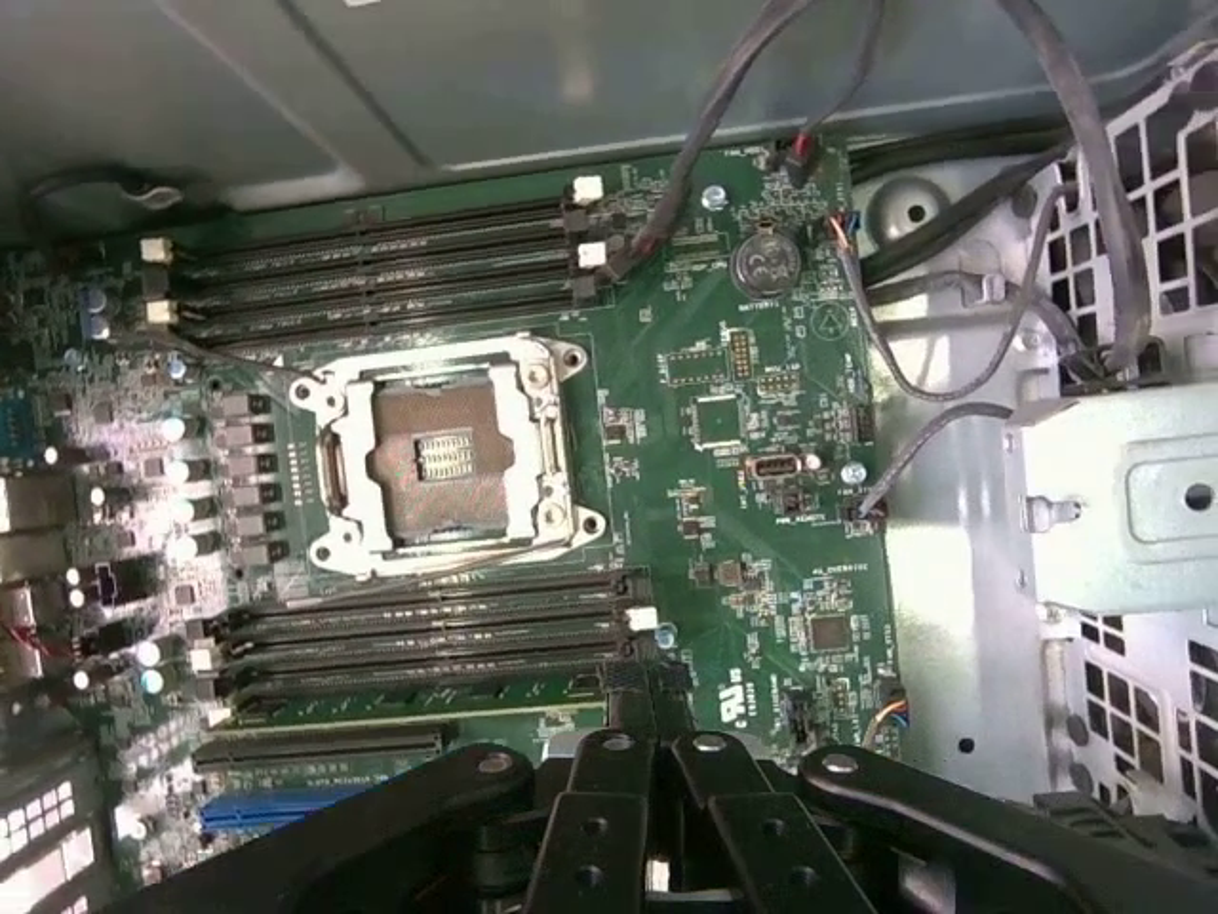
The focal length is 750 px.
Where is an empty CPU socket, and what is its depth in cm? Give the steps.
Pixel: (444, 459)
Opposite edges: (321, 470), (565, 444)
Size in the image = sqrt((565 - 321)^2 + (470 - 444)^2) = 245 px
Real size: about 8.4 cm
Distance = focal length * real size / size in the image = 750 * 8.4 / 245 = 25.7 cm
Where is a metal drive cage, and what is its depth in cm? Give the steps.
Pixel: (1123, 497)
Opposite edges: (1113, 394), (1128, 611)
Size in the image = sqrt((1128 - 1113)^2 + (611 - 394)^2) = 218 px
Real size: about 4.8 cm
Distance = focal length * real size / size in the image = 750 * 4.8 / 218 = 16.5 cm
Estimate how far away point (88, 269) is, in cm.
26.4
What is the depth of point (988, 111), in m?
0.244
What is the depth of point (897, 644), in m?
0.265
